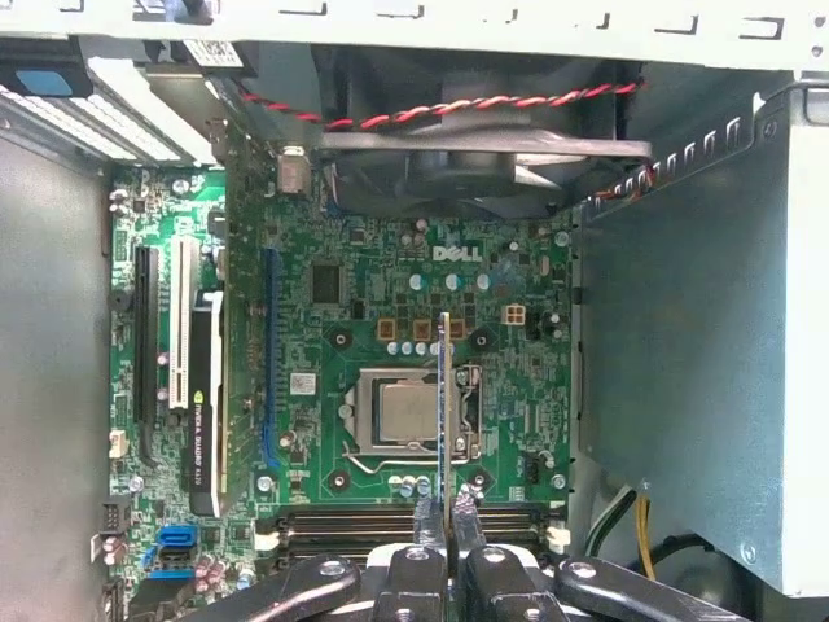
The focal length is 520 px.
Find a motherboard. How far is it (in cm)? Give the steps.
Pixel: (275, 350)
Edge pixels: (112, 378), (569, 383)
Size in pixels = sqrt((569 - 112)**2 + (383 - 378)**2) = 457 px
Actual size ~ 24.3 cm
Distance from the camera = focal length * actual size / size in pixels = 520 * 24.3 / 457 = 27.6 cm
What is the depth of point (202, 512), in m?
0.203
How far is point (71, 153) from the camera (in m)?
0.234
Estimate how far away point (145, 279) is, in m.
0.258
